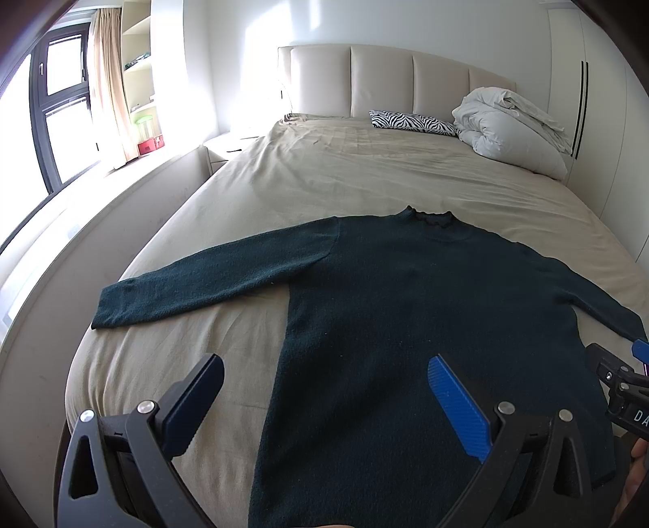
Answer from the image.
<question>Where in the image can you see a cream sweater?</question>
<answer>Cream sweater not found.</answer>
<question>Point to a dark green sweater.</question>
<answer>(426, 325)</answer>
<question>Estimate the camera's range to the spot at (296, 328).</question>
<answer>281 millimetres.</answer>
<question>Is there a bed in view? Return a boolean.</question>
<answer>True</answer>
